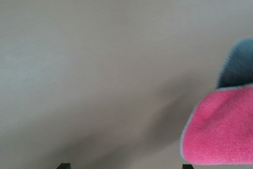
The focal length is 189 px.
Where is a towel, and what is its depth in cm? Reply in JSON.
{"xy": [244, 124], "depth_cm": 21.5}
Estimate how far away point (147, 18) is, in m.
0.390
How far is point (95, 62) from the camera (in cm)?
34.3
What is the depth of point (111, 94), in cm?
35.7
